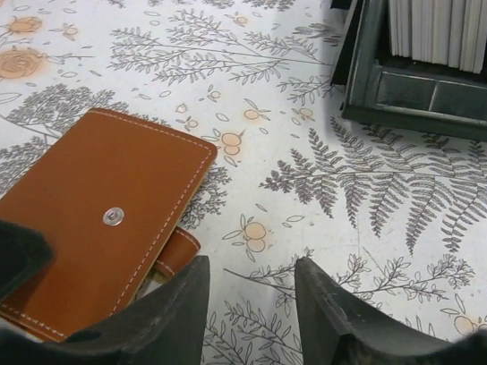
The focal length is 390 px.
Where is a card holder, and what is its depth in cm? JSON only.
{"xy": [103, 194], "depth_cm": 16.9}
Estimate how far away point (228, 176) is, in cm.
20.5
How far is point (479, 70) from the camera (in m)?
0.27
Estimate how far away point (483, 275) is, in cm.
19.0
